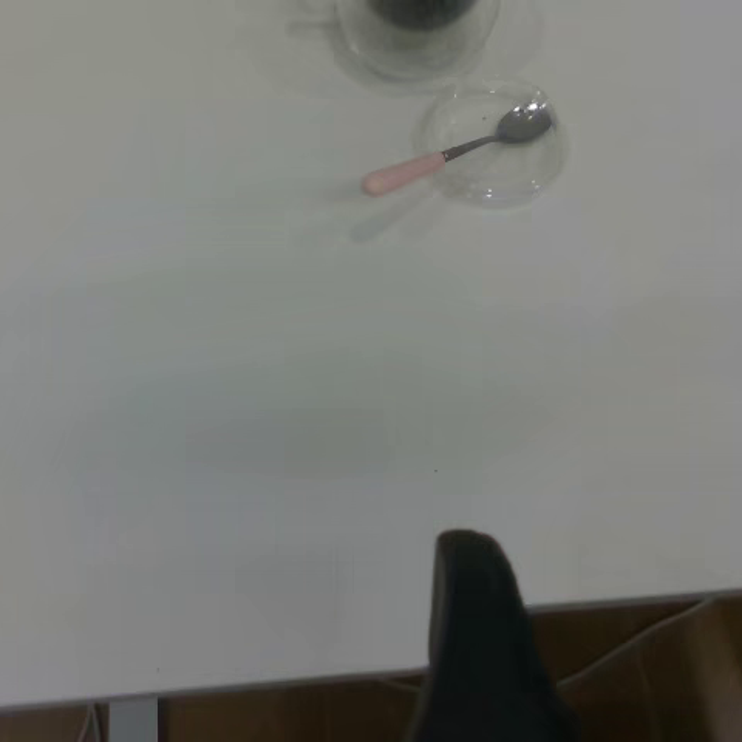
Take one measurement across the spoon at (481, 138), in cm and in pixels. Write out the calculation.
Actual size ~ 12.6 cm
Endpoints: (362, 182), (549, 114)
Size in pixels = sqrt((549 - 362)**2 + (182 - 114)**2) = 199 px
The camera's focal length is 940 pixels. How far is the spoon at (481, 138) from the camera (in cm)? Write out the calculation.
Depth = focal length * actual size / size in pixels = 940 * 12.6 / 199 = 59.5 cm
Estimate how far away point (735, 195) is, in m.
0.557
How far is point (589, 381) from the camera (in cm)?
51.2
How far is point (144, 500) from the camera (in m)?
0.492
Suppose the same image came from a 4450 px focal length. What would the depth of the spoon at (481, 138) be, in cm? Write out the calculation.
Depth = focal length * actual size / size in pixels = 4450 * 12.6 / 199 = 281.8 cm
